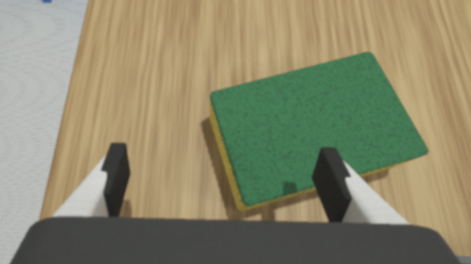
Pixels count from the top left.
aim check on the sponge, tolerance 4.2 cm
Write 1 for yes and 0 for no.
0
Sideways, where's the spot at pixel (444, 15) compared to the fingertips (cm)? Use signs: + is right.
19
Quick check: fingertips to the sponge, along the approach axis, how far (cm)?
5
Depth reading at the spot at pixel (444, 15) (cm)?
26
